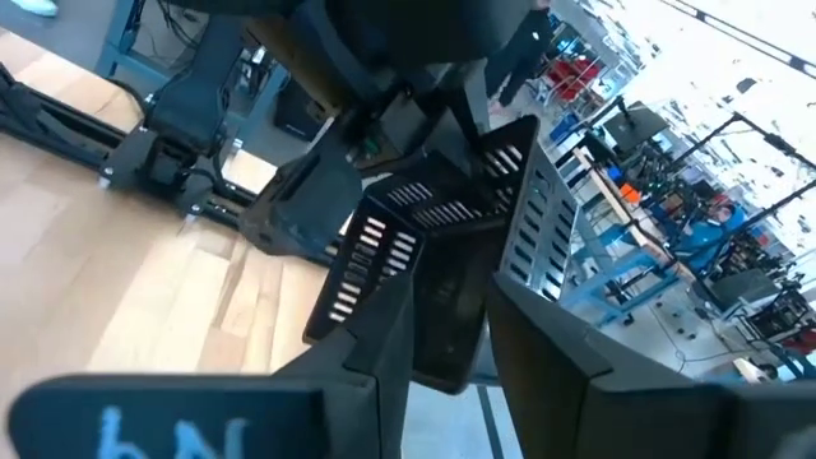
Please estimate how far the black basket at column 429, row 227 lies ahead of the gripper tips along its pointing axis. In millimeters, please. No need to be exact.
164
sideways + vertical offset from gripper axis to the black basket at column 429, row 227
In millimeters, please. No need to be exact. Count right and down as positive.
[5, 41]
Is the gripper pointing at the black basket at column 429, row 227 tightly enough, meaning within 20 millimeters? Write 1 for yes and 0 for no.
0
